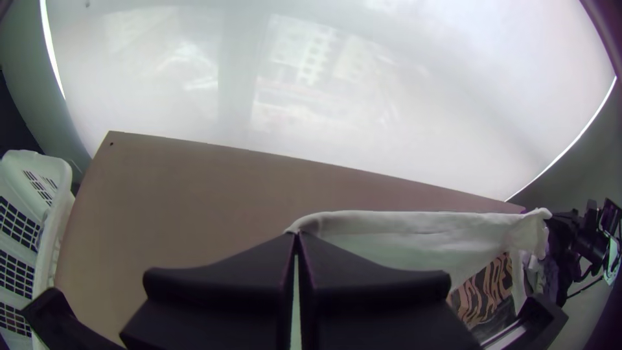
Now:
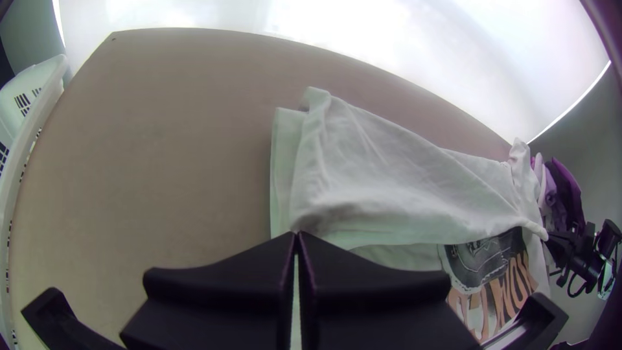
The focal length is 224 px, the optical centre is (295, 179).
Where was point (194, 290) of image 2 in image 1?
on the gripper
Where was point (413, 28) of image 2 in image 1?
[415, 109]
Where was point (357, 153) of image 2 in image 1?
hidden
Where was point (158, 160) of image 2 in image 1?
hidden
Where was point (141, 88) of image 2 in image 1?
[151, 227]
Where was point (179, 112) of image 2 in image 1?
[190, 261]
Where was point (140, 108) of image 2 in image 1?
[155, 252]
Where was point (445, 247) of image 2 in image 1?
hidden
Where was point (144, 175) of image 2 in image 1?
hidden
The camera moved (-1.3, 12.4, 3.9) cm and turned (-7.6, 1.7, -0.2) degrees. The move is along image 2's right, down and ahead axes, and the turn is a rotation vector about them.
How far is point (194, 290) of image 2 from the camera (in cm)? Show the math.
In image 1: it moves with the camera, so can't triangulate
Depth ≈ 3.8 cm
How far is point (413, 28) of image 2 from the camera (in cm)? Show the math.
In image 1: (415, 109)
Lens distortion: too large to triangulate
Depth ≈ 34.2 cm
